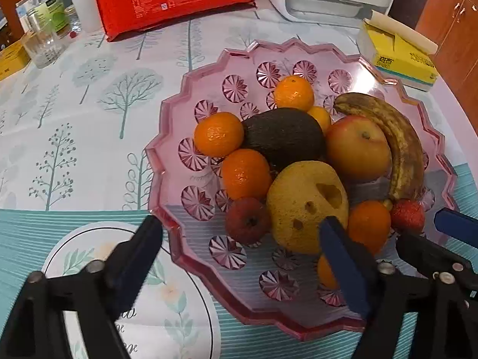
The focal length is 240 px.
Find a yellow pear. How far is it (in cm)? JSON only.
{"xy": [307, 203], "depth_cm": 14.6}
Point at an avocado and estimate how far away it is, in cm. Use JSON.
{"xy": [283, 135], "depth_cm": 19.2}
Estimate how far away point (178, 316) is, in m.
0.16
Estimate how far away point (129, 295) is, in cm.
6.8
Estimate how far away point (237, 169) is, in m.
0.17
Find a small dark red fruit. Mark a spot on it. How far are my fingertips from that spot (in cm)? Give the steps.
Where the fingertips would meet: at (237, 219), depth ≈ 13.1 cm
Small dark red fruit: at (248, 222), depth ≈ 15.2 cm
Forward = object depth − fingertip depth = 15.2 − 13.1 = 2.1 cm
Right of the fingertips ≈ 0.7 cm
Down from the fingertips ≈ 0.8 cm
Straight-line distance = √(forward² + right² + down²) = √(2.1² + 0.7² + 0.8²) = 2.4 cm
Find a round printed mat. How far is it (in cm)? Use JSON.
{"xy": [147, 310], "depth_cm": 16.4}
